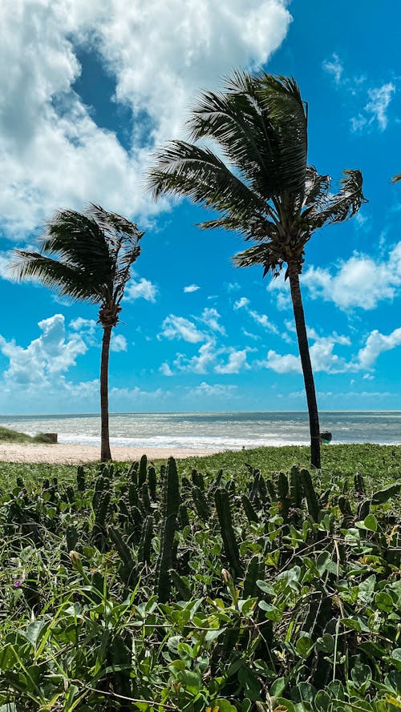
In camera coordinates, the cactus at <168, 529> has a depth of 8 ft.
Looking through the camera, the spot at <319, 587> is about 8 ft away.
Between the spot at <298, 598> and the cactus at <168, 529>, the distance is 2 ft.
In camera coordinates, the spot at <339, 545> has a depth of 8 ft.
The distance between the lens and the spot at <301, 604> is 8 ft.
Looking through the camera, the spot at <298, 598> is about 8 ft away.
